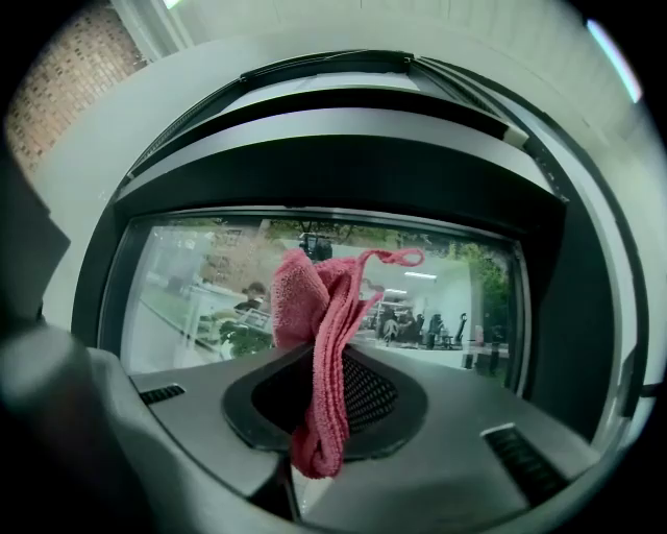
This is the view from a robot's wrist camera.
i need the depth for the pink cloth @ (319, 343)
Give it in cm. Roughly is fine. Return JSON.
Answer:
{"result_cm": 9}
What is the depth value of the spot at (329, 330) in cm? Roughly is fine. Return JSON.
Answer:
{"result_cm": 10}
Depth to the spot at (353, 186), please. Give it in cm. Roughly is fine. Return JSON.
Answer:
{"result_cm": 13}
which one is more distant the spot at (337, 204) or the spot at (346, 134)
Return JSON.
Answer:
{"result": "spot at (337, 204)"}
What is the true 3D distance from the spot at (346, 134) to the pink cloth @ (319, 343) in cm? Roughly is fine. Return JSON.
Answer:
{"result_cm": 14}
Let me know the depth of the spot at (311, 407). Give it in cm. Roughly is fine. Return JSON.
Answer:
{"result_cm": 8}
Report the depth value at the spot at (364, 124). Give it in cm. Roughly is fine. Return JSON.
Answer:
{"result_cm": 9}
